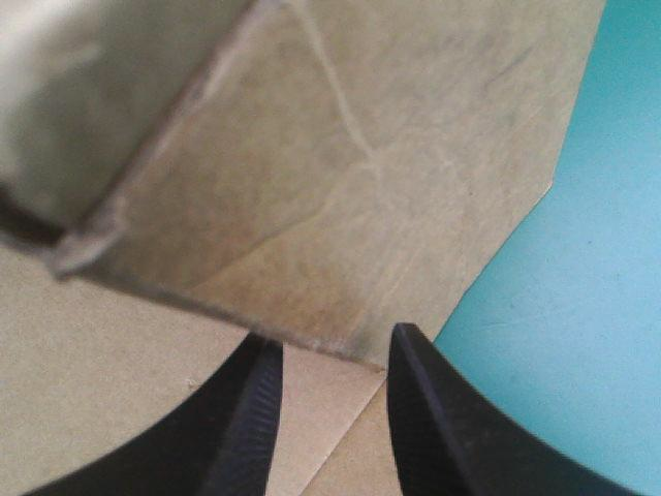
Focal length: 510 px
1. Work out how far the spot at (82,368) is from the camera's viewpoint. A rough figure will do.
Approximately 0.25 m.
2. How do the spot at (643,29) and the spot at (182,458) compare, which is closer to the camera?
Closer: the spot at (182,458)
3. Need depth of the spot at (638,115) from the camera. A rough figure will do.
It's 0.21 m away.
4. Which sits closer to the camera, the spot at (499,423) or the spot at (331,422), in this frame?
I'd say the spot at (499,423).
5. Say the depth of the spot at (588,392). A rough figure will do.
Looks like 0.19 m.
